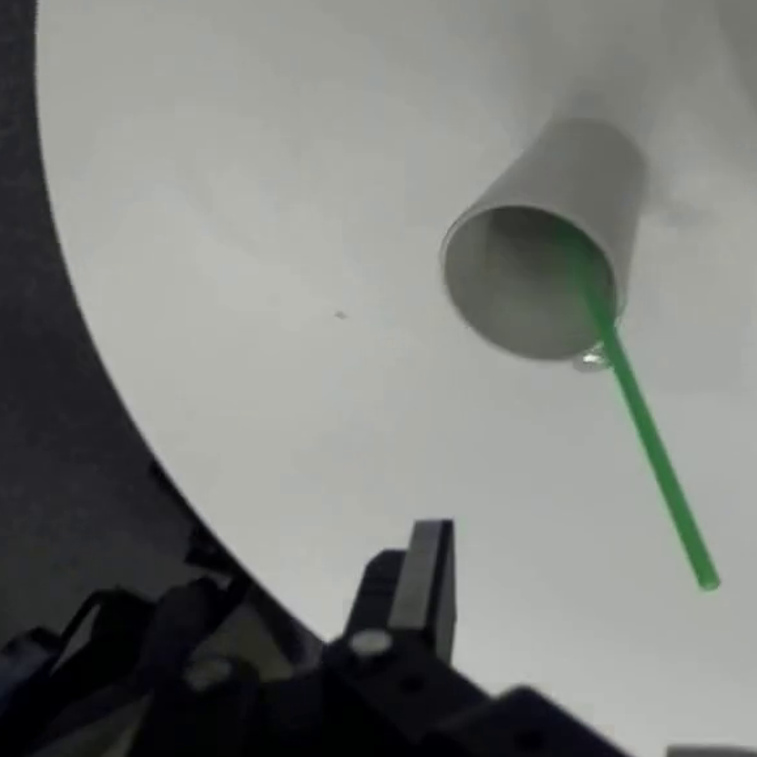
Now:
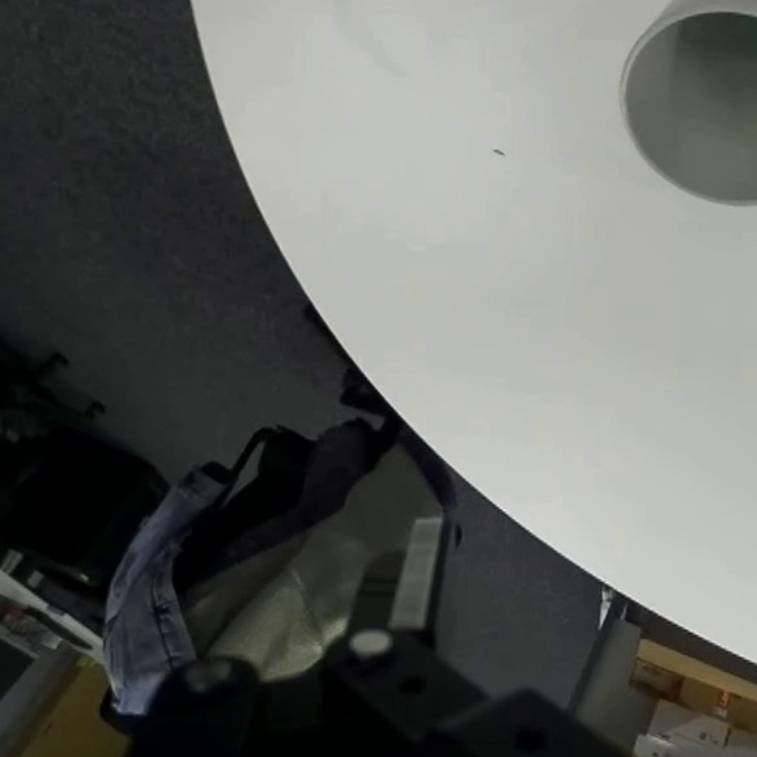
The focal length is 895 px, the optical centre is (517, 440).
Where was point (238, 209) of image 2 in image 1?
[83, 366]
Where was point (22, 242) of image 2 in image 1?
out of view
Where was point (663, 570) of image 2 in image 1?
hidden
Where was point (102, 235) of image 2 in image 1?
out of view
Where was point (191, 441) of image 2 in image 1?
[15, 608]
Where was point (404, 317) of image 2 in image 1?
[249, 468]
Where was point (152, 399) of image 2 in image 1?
out of view
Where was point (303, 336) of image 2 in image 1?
[148, 494]
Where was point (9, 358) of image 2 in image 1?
out of view
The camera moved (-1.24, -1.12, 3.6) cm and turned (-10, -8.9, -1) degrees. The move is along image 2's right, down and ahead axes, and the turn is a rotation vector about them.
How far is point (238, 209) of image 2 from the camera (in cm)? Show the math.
Same point in image 1: (83, 366)
Lens distortion: small
Without the rotation = (83, 366) rotated by (10, 8.9, 1) degrees = (237, 208)
Parallax in x = 237 − 238 = -1 px, too small to triangulate
Depth ≈ 227.9 cm
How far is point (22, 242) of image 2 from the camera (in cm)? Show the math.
Same point in image 1: out of view, so can't triangulate
Depth ≈ 297.6 cm
